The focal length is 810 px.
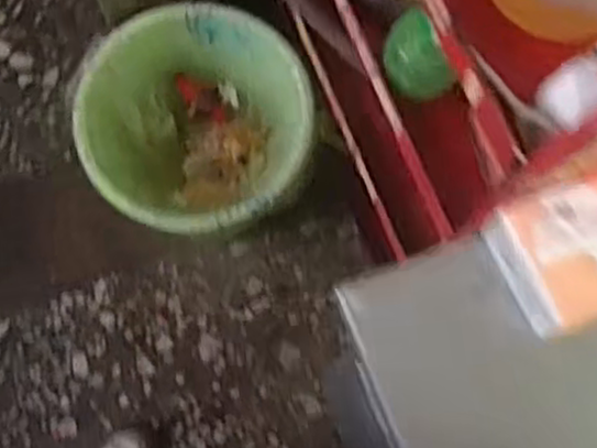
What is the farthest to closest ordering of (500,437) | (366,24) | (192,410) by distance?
(192,410) > (366,24) > (500,437)

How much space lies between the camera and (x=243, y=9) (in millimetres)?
1208

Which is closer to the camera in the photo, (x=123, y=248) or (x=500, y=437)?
(x=500, y=437)

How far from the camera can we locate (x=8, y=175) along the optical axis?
142.9cm

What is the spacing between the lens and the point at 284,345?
138.1 centimetres

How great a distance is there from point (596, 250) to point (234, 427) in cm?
87.6

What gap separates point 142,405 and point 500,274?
86.1cm

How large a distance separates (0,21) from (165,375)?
72.6 cm

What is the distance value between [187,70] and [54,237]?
1.332 feet

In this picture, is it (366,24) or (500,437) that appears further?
(366,24)

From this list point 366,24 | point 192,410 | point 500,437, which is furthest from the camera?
point 192,410

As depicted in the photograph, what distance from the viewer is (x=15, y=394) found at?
133.6cm

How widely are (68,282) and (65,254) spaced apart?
0.057 meters

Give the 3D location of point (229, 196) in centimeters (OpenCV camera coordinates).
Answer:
(-11.7, -4.6, 134.7)

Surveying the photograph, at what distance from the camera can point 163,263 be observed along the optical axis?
1383mm

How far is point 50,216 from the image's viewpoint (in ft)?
4.691

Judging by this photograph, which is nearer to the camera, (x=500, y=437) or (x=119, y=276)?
(x=500, y=437)

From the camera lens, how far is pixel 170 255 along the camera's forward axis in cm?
138.8

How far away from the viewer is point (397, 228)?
42.62 inches

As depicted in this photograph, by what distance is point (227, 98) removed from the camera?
4.289 feet

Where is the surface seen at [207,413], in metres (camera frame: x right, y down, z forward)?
(-0.153, 0.311, 1.344)

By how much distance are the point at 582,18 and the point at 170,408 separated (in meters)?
0.945

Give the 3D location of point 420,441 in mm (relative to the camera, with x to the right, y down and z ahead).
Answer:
(89, 161, 615)
